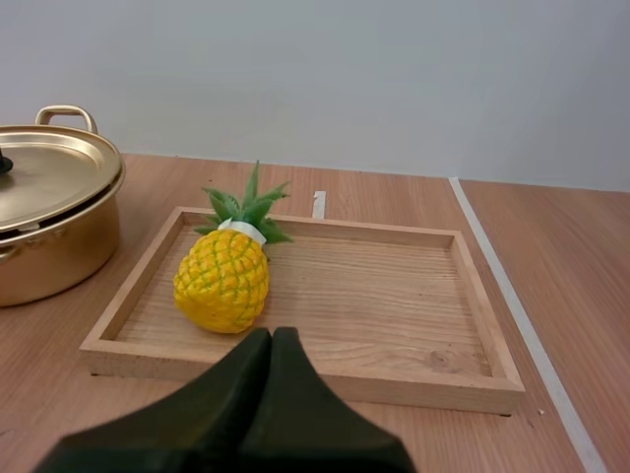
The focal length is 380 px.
1. What is the distance between the camera and the pot at column 49, row 237? A rough figure will do.
~249 millimeters
2. What is the distance between the camera and the pineapple at column 223, row 279? A rough figure will do.
~223 millimeters
3. What is the distance between the camera and the point at column 401, row 331? A rough figure will do.
~268 millimeters
4. What is the distance between the camera and the point at column 461, row 16? A rough figure will do.
~375 millimeters
